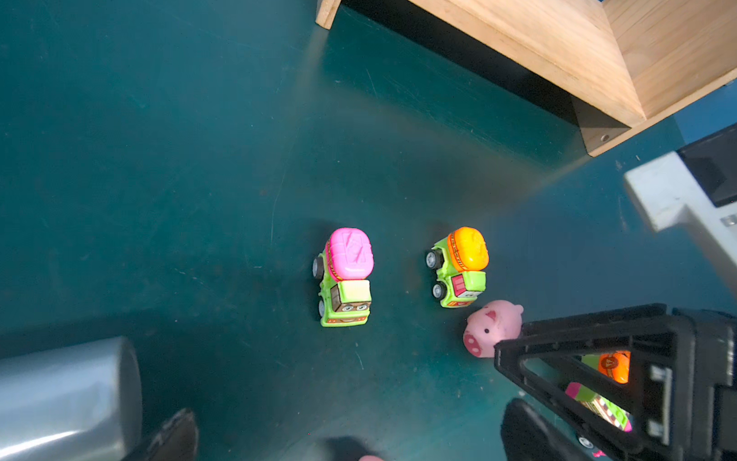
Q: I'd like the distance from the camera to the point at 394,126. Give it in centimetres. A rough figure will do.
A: 28 cm
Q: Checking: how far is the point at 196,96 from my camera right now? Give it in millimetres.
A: 196 mm
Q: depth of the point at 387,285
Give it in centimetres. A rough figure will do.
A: 21 cm
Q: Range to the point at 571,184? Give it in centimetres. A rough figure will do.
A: 39 cm
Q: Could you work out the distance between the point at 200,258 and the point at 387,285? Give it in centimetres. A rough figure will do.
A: 12 cm
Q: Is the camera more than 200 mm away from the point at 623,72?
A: yep
